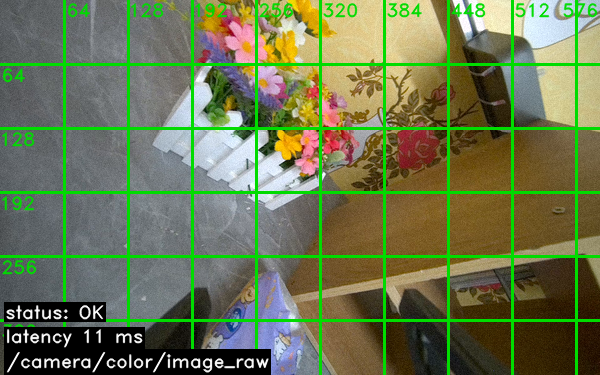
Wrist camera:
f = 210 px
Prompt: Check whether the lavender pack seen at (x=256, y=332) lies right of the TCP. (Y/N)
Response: N

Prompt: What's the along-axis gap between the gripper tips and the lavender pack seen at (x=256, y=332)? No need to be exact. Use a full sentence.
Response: The lavender pack seen at (x=256, y=332) lies ahead of the gripper tips, along the gripper axis, by 7cm.

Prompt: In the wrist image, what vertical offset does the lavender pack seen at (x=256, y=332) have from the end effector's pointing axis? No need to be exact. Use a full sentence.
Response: In the wrist camera image, the vertical offset of the lavender pack seen at (x=256, y=332) from the gripper's pointing line is 15cm down.

